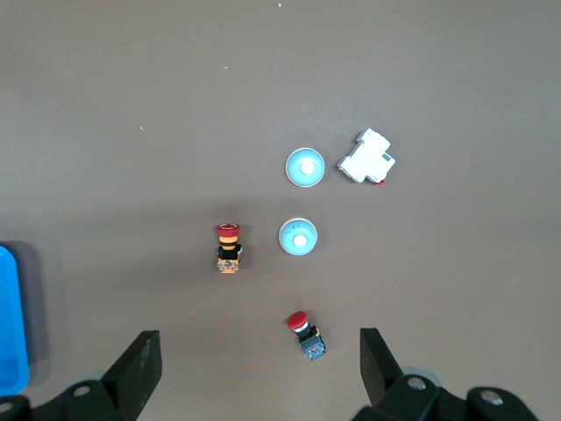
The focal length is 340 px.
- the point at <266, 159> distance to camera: 56.0 cm
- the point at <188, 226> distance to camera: 57.1 cm
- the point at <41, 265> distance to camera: 57.2 cm
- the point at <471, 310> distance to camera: 60.6 cm
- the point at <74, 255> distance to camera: 57.2 cm
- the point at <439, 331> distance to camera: 60.9 cm
